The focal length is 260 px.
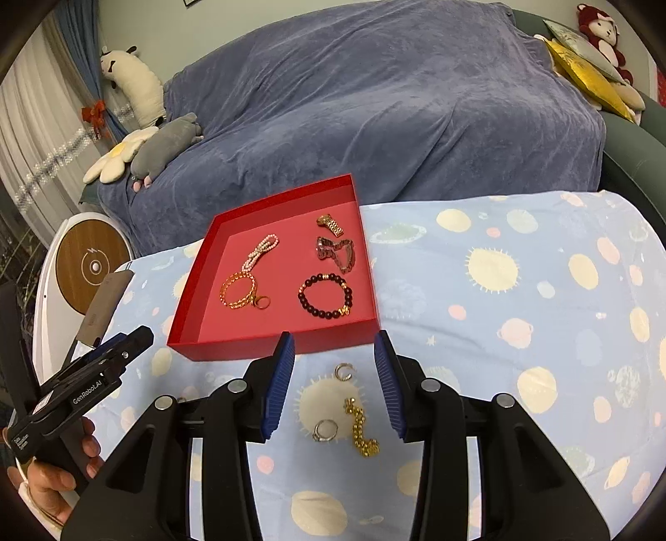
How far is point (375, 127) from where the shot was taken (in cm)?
64.9

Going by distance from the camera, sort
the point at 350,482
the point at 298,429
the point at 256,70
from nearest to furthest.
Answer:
the point at 350,482 < the point at 298,429 < the point at 256,70

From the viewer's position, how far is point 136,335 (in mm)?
157

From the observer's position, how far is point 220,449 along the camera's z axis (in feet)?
0.16

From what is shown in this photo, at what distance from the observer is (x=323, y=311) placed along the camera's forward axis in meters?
0.27

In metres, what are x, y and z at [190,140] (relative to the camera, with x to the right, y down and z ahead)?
(-0.724, -0.655, 1.026)

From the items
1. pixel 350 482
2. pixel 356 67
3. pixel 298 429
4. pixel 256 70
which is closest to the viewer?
pixel 350 482

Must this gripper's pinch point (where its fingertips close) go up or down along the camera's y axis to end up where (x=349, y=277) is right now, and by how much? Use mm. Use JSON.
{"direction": "up", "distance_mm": 28}

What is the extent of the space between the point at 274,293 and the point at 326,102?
2.728 ft

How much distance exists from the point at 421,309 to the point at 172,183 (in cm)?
102.7

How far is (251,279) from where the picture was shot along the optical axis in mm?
337

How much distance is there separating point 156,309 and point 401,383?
17.18 inches

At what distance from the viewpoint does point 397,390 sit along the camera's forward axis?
0.07 m

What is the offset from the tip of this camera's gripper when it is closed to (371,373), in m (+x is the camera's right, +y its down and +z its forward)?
(0.034, 0.058, 0.091)

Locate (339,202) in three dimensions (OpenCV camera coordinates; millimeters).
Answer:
(9, -105, 390)

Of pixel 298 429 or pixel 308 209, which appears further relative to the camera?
pixel 308 209

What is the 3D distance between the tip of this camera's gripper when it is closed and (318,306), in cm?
15.5

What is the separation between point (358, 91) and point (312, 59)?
0.28 m

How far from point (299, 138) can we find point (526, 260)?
0.69 metres

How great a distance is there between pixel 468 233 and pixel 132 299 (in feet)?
1.99

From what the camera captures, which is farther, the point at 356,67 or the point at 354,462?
the point at 356,67

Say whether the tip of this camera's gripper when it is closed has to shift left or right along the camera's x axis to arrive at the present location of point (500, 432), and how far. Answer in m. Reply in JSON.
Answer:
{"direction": "right", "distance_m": 0.045}

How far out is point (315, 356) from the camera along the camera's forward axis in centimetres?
24.6

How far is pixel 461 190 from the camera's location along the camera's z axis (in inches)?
27.15

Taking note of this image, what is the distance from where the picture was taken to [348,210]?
0.38m

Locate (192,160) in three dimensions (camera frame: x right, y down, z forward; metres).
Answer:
(-0.570, -0.445, 0.858)
